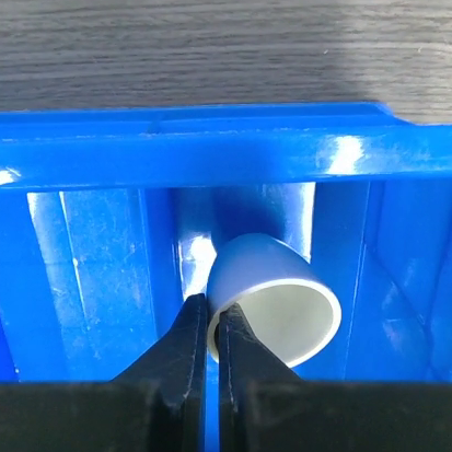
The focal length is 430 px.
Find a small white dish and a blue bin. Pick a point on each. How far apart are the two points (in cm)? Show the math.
Small white dish: pixel (280, 313), depth: about 15.8 cm
Blue bin: pixel (440, 160), depth: about 8.5 cm
Difference across the image: about 4.6 cm
Depth difference = 15.8 - 8.5 = 7.3 cm
Straight-line distance = sqrt(difference across the image^2 + depth difference^2) = sqrt(4.6^2 + 7.3^2) = 8.6 cm
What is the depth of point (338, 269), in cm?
18.6
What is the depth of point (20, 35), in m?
0.149
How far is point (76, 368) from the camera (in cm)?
20.8
